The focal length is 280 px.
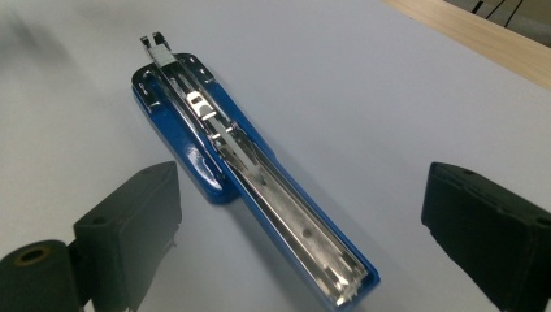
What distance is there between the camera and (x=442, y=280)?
0.467ft

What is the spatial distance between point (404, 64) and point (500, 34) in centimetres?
15.5

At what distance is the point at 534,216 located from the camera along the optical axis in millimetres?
62

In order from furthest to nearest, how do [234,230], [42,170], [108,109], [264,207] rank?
[108,109]
[42,170]
[234,230]
[264,207]

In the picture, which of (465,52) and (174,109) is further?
(465,52)

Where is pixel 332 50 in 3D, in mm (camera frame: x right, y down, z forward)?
(51, -95, 253)

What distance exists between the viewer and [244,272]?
0.479 ft

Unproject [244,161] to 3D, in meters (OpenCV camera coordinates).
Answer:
(-0.016, 0.003, 0.146)

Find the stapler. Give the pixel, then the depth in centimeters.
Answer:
[260,189], 13.6 centimeters

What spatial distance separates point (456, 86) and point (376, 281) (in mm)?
188

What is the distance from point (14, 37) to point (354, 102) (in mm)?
324

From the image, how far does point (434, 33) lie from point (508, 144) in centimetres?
13.3

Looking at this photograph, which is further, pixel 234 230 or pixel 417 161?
pixel 417 161

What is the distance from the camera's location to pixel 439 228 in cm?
8.4

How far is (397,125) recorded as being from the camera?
0.662 feet

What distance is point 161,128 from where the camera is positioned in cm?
19.0

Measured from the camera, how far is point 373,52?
9.86 inches

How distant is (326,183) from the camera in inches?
6.91
